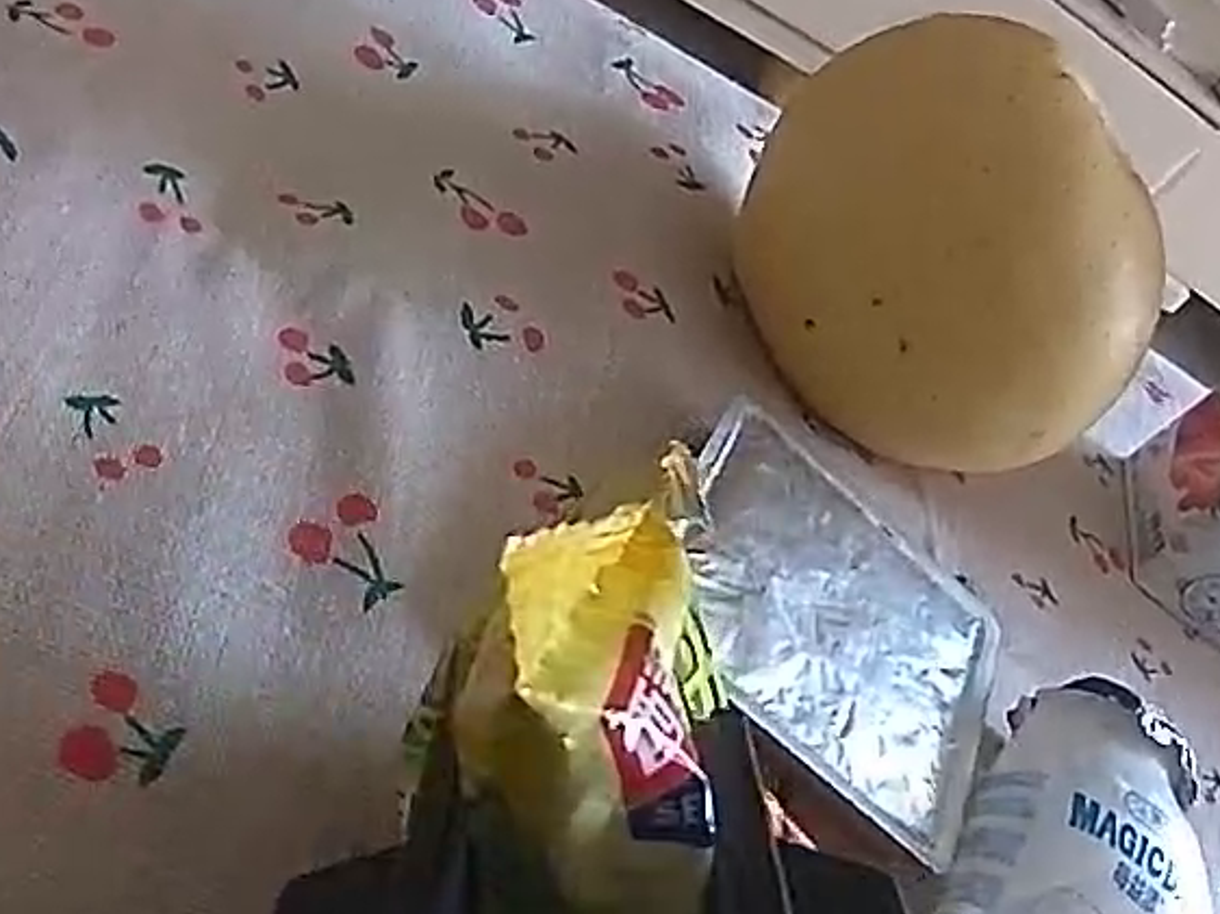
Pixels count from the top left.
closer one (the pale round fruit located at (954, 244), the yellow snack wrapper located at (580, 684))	the yellow snack wrapper
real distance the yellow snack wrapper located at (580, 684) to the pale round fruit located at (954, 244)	12.9 cm
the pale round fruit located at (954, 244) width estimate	7.3 cm
